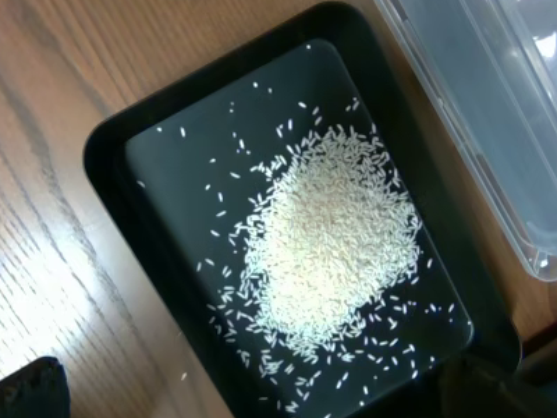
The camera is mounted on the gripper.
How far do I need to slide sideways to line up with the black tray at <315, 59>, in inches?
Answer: 1.6 inches right
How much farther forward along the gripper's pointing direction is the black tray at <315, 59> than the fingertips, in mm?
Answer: about 244 millimetres
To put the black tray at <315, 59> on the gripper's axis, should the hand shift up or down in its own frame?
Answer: up
